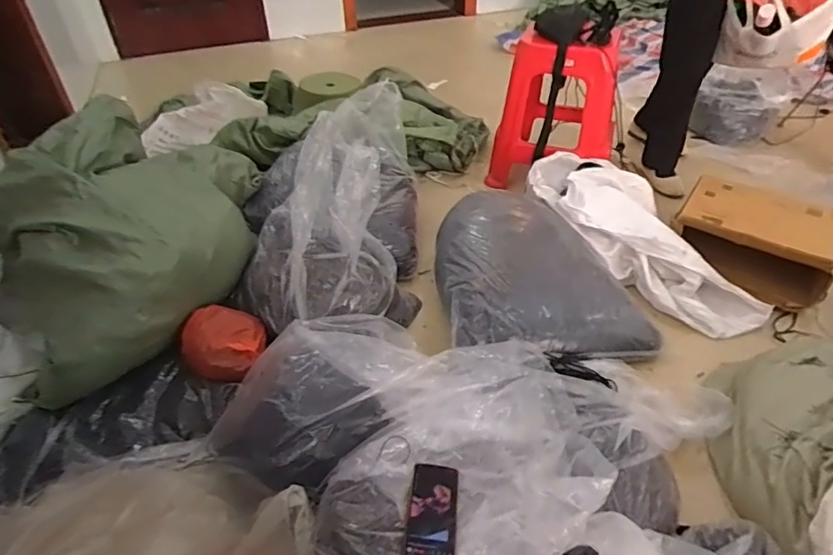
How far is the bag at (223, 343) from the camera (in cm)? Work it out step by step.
Endpoints: (179, 343), (267, 343)
Physical size ≈ 17.7 cm
Size in pixels = 267 − 179 = 88 px
Focal length ≈ 520 px
Distance from the camera = focal length × physical size ÷ size in pixels = 520 × 17.7 ÷ 88 = 104.6 cm
